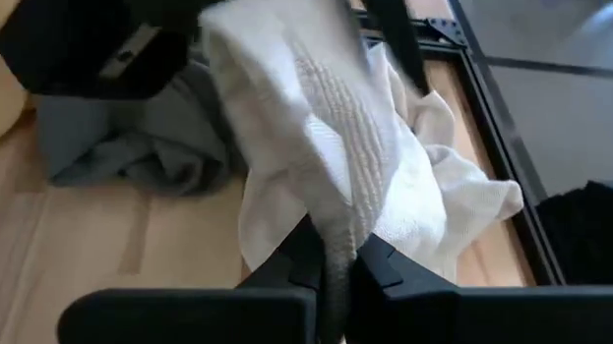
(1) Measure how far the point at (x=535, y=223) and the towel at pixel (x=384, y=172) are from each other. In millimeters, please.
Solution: approx 394 mm
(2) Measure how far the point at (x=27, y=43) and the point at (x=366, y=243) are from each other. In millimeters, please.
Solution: approx 137 mm
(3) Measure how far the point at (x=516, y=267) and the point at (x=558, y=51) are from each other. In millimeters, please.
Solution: approx 2284 mm
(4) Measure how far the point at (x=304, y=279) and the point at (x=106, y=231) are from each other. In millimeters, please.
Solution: approx 308 mm
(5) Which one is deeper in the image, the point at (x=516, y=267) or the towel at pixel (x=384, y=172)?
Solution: The farther one is the point at (x=516, y=267).
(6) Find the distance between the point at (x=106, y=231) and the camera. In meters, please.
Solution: Roughly 0.301 m from the viewpoint.
